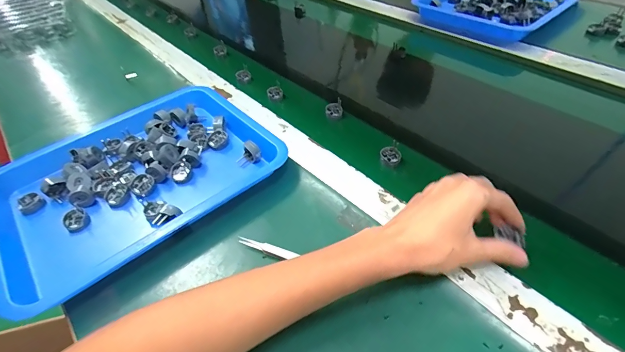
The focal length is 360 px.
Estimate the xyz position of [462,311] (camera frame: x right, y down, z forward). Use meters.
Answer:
(0.133, 0.120, 0.316)

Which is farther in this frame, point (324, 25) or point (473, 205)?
point (324, 25)

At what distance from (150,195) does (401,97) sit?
1.02 m

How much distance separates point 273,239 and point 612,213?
1072 millimetres

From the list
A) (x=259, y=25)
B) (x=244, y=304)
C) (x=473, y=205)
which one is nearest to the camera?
(x=244, y=304)

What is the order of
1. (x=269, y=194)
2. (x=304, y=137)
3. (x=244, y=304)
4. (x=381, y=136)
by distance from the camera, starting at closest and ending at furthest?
1. (x=244, y=304)
2. (x=269, y=194)
3. (x=304, y=137)
4. (x=381, y=136)

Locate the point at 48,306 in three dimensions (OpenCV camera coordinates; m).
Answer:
(-0.243, 0.120, 0.328)

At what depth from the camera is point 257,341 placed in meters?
0.27

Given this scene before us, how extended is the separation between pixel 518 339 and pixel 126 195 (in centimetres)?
44.8

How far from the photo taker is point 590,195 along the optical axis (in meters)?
1.04

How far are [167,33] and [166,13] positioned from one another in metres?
0.06

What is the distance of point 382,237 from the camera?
0.967 ft

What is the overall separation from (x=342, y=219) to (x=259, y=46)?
114.7 cm

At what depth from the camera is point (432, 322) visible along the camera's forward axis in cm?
31.2

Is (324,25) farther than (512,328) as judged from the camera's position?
Yes

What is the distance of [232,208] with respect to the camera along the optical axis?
0.43m

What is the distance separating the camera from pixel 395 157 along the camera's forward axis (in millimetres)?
476

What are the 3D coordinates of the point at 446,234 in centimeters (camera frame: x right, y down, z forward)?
(11.2, 4.8, 29.7)

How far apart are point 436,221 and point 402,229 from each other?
2.9cm

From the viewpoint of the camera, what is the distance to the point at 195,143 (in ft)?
1.66

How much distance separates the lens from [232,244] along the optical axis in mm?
404

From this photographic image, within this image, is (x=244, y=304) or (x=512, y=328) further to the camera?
(x=512, y=328)

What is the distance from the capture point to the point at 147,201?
0.43 meters
